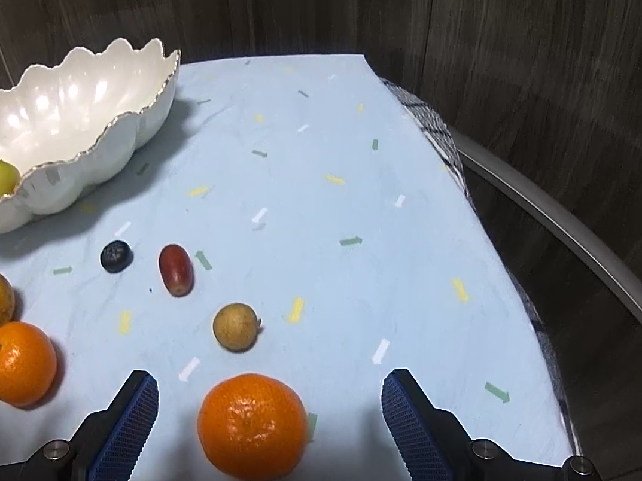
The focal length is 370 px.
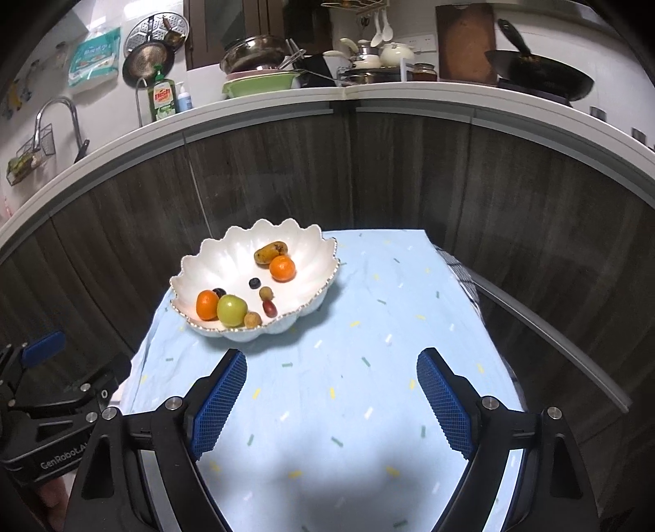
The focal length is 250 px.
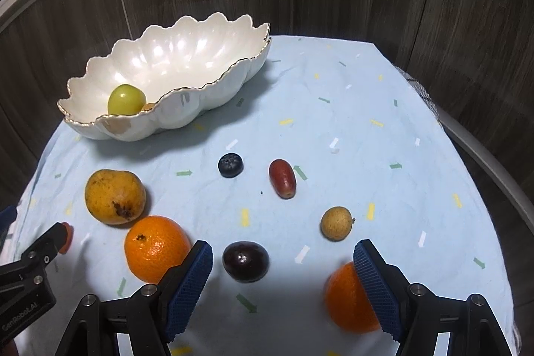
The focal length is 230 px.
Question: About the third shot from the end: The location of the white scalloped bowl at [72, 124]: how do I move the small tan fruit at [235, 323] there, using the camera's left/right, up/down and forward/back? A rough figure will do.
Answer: Left by 20 cm; up by 19 cm; forward by 17 cm

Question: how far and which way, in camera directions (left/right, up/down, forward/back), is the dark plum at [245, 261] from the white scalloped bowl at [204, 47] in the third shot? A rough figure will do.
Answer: Right by 10 cm; down by 26 cm; back by 18 cm

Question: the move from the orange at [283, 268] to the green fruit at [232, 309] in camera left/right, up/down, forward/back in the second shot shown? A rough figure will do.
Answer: Left by 6 cm; down by 6 cm; back by 8 cm

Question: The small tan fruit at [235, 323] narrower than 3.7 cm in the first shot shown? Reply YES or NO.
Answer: YES

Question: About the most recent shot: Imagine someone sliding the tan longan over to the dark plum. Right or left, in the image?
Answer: Left

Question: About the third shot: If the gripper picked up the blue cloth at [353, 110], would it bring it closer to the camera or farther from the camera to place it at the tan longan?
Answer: Closer

